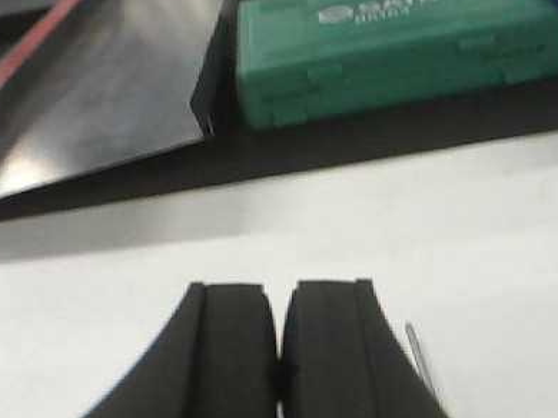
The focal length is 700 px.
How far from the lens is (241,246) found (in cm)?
67.0

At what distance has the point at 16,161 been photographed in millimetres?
782

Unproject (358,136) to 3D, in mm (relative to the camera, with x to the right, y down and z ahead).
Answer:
(86, -78, 758)

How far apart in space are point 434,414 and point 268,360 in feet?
0.083

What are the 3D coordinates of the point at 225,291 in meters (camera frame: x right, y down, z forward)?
(-0.009, 0.013, 0.118)

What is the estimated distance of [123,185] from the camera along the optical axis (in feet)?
2.594

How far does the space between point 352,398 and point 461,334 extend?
0.454 metres

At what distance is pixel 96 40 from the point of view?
1102 mm

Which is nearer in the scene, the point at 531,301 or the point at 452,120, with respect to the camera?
the point at 531,301

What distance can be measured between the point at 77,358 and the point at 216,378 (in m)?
0.521

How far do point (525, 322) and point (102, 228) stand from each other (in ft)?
1.421

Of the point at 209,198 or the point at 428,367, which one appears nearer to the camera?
the point at 428,367

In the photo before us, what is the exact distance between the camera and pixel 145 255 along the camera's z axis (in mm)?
690

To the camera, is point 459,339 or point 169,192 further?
point 169,192

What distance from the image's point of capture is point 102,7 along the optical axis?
127.8cm

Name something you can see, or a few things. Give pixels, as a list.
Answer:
- thin shaft (418, 358)

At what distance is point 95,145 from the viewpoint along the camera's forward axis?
0.730 metres

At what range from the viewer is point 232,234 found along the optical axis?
68.9cm
